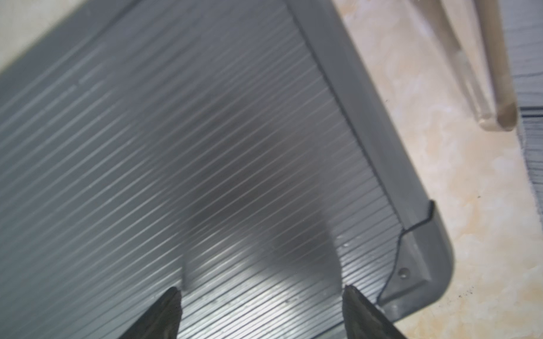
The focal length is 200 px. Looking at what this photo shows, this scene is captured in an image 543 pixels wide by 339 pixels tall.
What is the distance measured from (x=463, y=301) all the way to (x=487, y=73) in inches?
8.28

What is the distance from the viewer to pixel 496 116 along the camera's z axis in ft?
0.613

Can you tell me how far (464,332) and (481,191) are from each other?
0.143m

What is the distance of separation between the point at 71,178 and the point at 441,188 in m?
0.281

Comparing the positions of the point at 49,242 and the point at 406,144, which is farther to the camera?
the point at 406,144

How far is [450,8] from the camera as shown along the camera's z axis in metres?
0.174

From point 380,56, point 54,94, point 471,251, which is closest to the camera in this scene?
point 54,94

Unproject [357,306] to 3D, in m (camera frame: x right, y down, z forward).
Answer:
(0.034, 0.050, 0.079)

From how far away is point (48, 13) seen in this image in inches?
6.48

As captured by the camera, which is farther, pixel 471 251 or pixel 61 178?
pixel 471 251

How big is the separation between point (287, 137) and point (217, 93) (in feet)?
0.124

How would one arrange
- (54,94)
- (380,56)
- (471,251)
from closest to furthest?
(54,94) < (380,56) < (471,251)

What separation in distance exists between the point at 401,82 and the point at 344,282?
0.167 m

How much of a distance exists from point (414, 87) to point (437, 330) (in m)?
0.236

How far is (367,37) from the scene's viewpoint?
0.575ft

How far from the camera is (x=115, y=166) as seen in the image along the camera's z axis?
9.5 centimetres

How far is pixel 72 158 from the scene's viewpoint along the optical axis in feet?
0.308

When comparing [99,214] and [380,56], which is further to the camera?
[380,56]

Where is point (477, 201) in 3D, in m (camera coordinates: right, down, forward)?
(0.199, 0.029, 0.199)

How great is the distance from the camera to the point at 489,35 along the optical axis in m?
0.171

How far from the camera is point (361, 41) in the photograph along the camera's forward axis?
176 mm

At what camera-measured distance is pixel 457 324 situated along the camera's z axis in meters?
0.215

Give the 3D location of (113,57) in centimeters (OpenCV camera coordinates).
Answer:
(-7.2, -4.8, 8.9)
